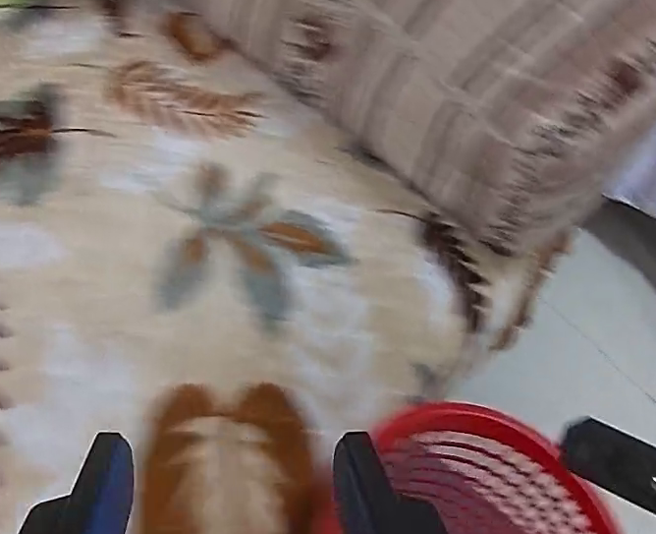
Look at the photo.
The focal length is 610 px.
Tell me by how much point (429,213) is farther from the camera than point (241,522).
269 mm

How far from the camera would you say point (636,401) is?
1292 mm

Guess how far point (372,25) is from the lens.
504 mm

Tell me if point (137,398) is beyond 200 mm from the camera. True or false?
true

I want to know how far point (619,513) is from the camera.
995 mm

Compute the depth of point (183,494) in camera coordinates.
246 mm

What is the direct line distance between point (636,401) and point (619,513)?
376 mm

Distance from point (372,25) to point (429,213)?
173 mm

